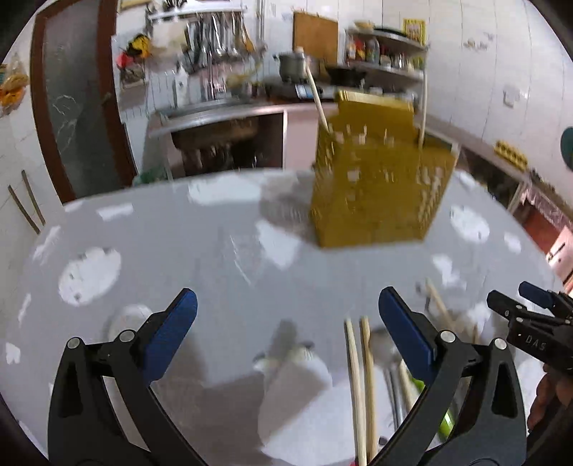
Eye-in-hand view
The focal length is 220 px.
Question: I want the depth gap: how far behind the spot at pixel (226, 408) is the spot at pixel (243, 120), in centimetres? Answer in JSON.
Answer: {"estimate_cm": 81.1}

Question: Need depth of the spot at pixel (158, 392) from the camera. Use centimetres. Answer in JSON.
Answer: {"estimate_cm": 11.9}

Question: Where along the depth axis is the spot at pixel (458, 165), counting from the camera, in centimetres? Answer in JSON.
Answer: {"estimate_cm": 107.0}

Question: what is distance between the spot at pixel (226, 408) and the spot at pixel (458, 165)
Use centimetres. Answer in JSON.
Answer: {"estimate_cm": 159.5}

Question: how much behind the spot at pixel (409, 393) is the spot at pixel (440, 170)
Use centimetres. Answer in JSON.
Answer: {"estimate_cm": 7.2}

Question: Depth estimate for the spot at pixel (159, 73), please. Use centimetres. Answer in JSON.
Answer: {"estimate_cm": 89.8}

